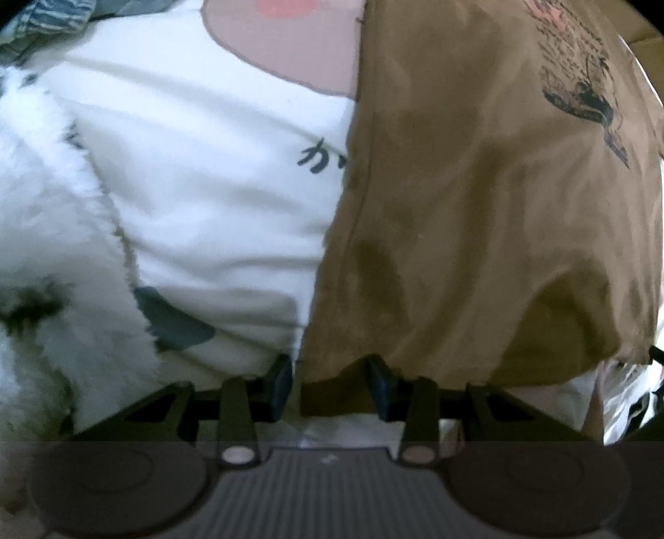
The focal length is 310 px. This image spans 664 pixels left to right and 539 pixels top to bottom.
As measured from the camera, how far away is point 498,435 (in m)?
0.06

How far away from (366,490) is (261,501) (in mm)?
19

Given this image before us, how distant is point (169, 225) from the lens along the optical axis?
0.12 meters

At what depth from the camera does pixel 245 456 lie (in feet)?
0.18

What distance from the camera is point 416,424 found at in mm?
70

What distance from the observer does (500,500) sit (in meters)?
0.04

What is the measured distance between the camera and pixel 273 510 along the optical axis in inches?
1.61

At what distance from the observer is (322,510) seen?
41mm

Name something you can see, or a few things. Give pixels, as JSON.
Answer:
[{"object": "brown shirt", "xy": [477, 215]}]

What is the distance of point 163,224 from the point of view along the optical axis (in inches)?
4.89

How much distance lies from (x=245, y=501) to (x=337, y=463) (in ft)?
0.07

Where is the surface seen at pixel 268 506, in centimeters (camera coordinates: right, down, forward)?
(-1.1, 3.9, 4.2)

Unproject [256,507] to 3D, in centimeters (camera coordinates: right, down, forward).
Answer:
(-1.3, 3.9, 4.1)
